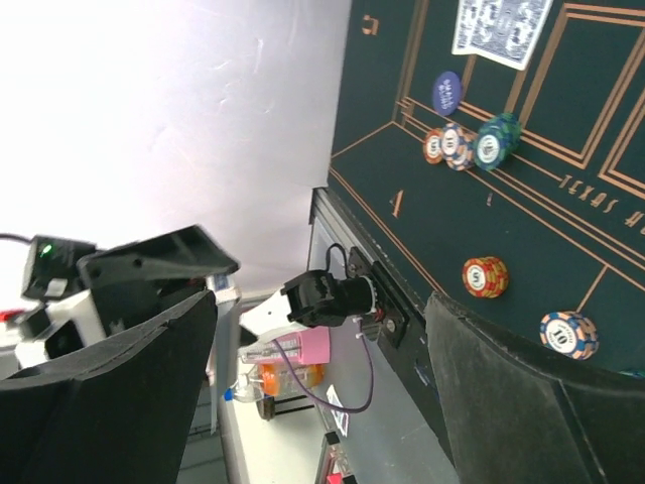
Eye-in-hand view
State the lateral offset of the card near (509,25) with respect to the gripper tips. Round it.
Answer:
I'd say 17 centimeters to the right.
